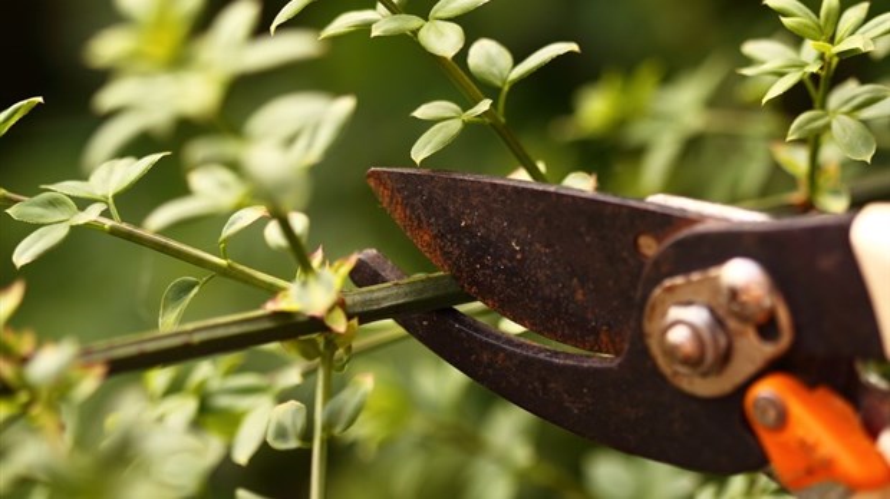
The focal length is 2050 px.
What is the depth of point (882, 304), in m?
0.31
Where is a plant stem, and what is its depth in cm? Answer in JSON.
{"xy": [292, 240], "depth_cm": 30.0}
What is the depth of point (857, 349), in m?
0.31
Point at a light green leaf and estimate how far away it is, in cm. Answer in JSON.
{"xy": [43, 208], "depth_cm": 33.1}
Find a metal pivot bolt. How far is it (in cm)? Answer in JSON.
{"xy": [694, 340], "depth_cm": 32.0}
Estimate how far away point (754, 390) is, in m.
0.32
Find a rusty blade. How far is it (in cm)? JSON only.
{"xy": [534, 248], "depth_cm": 34.0}
